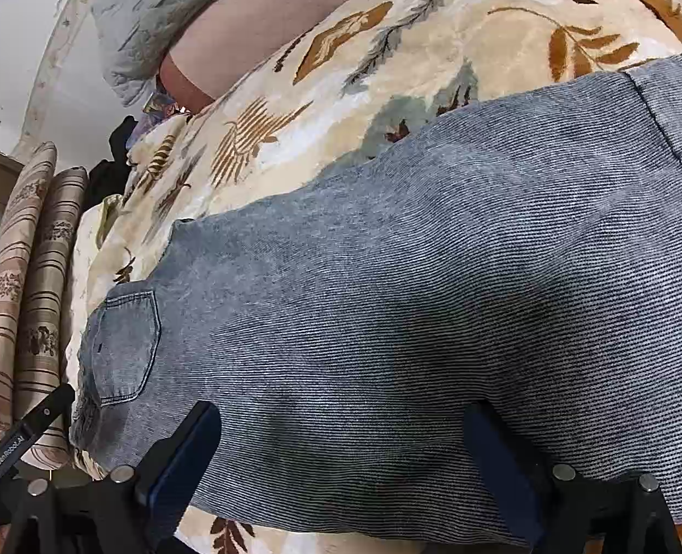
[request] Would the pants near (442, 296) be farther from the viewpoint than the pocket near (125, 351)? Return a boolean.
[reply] False
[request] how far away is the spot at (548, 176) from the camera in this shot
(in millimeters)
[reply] About 109 mm.
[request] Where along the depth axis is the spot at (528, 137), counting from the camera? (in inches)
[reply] 4.6 in, roughly.
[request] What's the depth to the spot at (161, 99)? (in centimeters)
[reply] About 63.4 cm from the camera.
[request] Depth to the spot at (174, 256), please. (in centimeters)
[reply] 29.6 cm.
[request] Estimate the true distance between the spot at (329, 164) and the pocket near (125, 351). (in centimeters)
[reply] Just about 24.6 cm.
